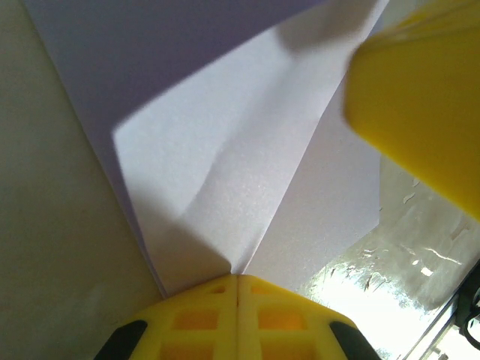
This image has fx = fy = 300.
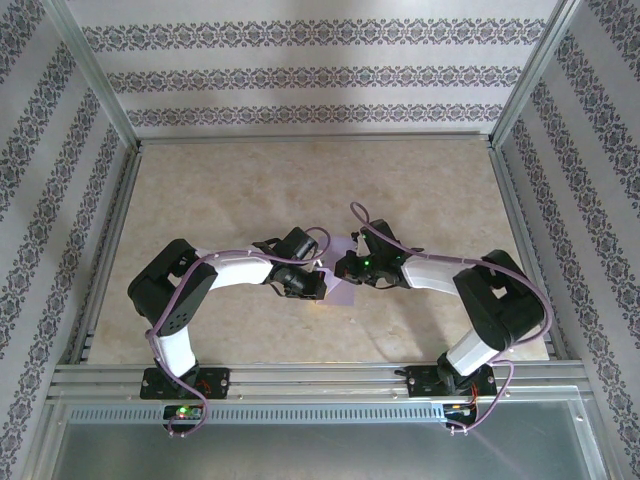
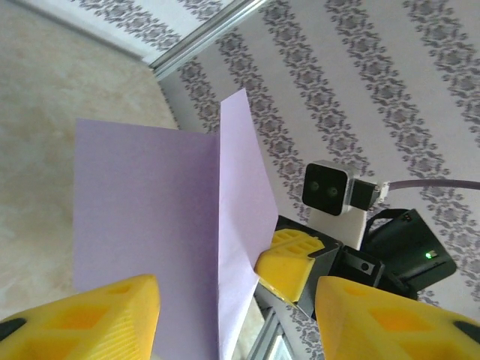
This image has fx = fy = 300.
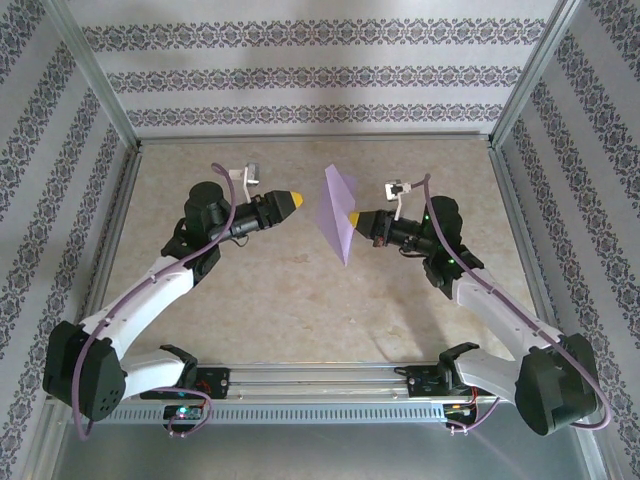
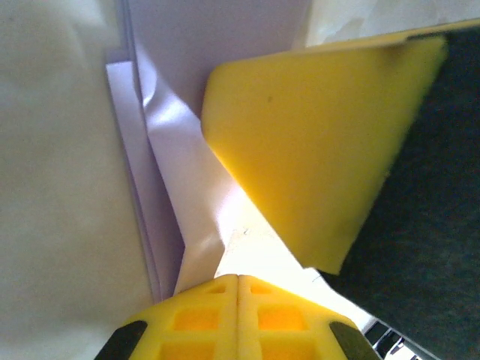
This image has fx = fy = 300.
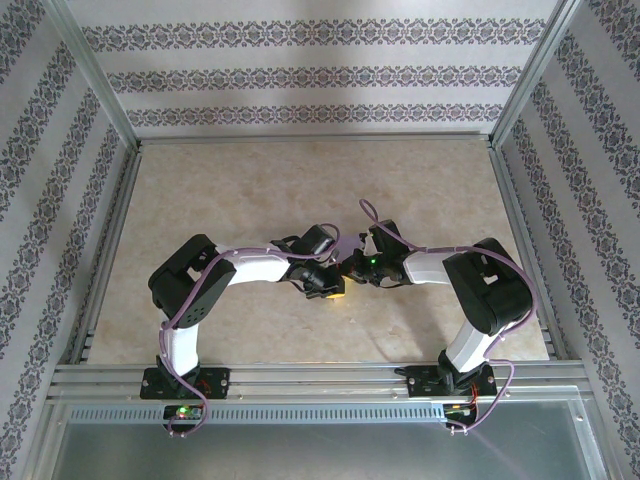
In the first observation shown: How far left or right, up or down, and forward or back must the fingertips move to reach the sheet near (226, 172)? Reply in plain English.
0.3 centimetres to the left, 3.9 centimetres up and 0.4 centimetres forward to get there.
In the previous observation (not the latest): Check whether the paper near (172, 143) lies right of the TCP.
nope
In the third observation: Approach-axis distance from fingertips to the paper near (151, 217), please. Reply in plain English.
It's 8.4 centimetres.
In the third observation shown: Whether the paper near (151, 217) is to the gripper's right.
nope
